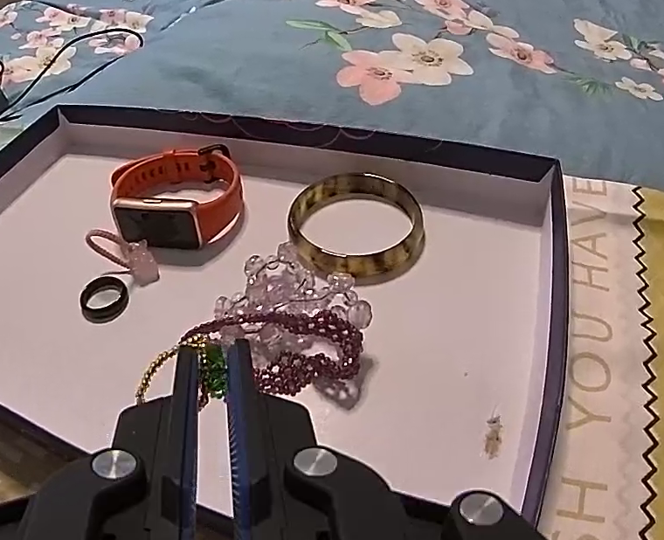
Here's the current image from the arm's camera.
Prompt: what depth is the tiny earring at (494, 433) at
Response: 17.7 centimeters

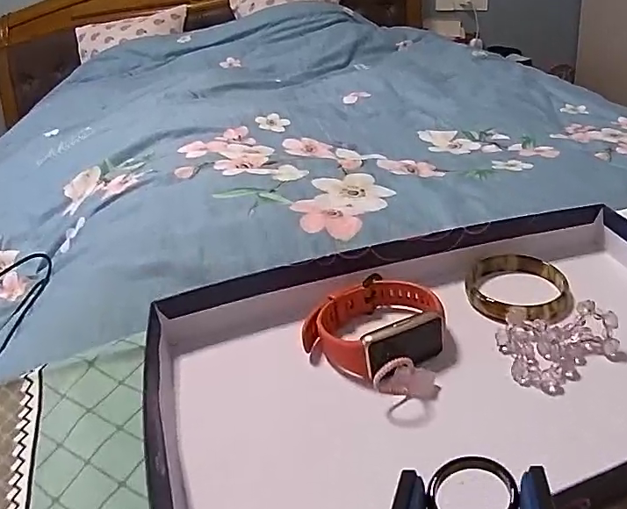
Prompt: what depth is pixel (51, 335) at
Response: 45.3 centimeters

